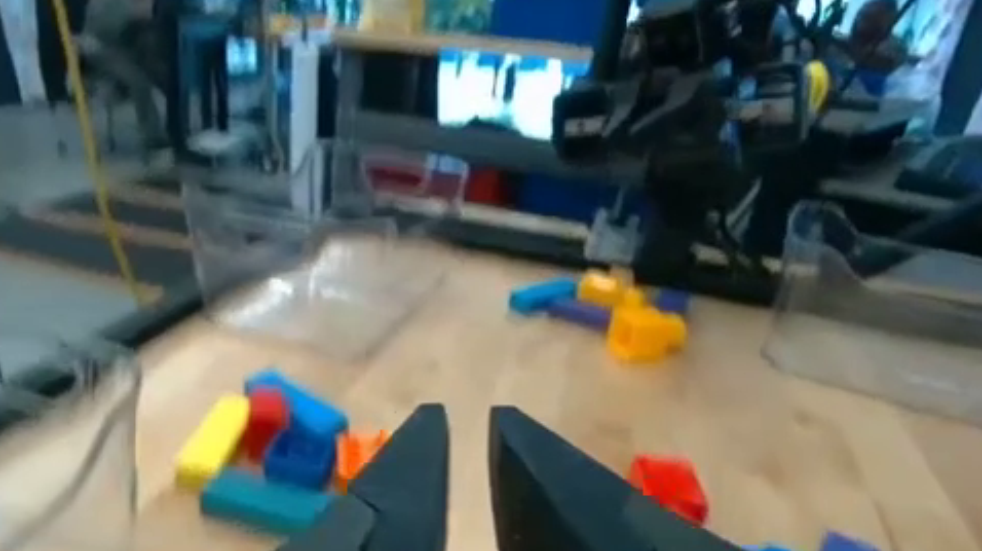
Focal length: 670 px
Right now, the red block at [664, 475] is 26.9 centimeters from the gripper tips.
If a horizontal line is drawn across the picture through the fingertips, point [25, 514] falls below it.
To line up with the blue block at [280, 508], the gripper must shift left.
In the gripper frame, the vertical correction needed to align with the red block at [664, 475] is 13.2 centimeters down.
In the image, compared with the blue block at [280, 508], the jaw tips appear higher.
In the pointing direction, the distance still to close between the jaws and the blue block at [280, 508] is 18.0 centimeters.
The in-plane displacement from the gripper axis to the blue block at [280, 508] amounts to 7.0 centimeters left and 13.9 centimeters down.
